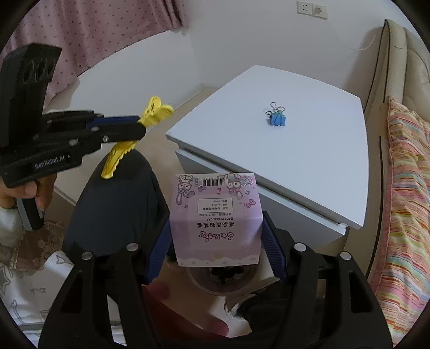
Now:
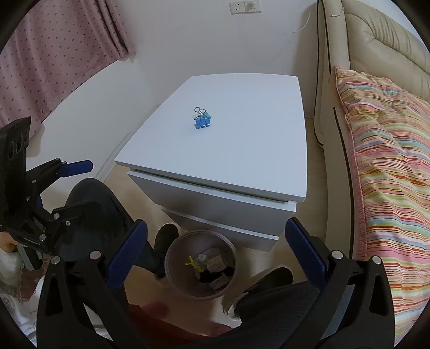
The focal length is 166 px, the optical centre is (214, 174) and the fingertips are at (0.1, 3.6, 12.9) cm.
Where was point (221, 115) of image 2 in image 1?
[294, 118]
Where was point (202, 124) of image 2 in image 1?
[276, 122]
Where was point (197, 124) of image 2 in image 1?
[271, 121]
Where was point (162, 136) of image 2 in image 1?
[227, 121]
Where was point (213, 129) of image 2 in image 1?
[287, 130]
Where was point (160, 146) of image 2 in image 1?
[225, 132]
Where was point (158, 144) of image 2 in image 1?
[223, 130]
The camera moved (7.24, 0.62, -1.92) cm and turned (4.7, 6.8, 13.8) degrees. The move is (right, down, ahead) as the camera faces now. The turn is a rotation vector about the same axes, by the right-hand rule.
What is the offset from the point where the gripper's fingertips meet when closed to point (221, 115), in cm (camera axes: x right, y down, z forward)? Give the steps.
Match in image 1: (294, 118)
Lens distortion: too large to triangulate
Depth ≈ 30.7 cm
Right of the camera ≈ 1.3 cm
Down from the camera ≈ -11.4 cm
Offset = (right, down, depth) - fingertips = (1.3, -11.4, 30.7) - (0.1, 3.6, 12.9) = (1.2, -15.0, 17.8) cm
Between the fingers? no
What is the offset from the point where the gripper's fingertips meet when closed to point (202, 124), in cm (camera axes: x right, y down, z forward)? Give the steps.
Match in image 1: (276, 122)
Lens distortion: too large to triangulate
Depth ≈ 28.6 cm
Right of the camera ≈ -2.2 cm
Down from the camera ≈ -8.9 cm
Offset = (right, down, depth) - fingertips = (-2.2, -8.9, 28.6) - (0.1, 3.6, 12.9) = (-2.3, -12.5, 15.7) cm
Between the fingers? no
